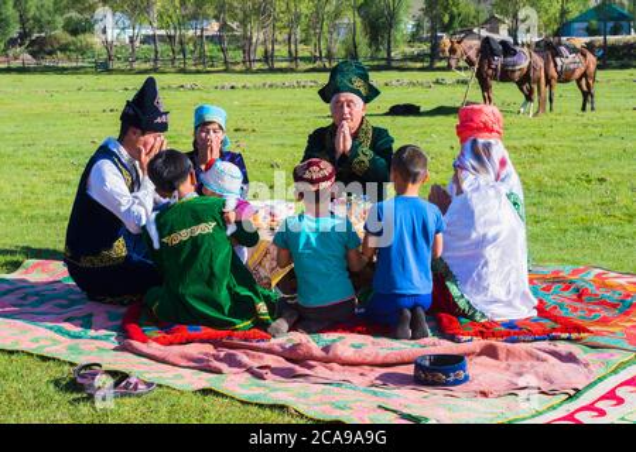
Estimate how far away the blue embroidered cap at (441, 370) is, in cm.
557.0
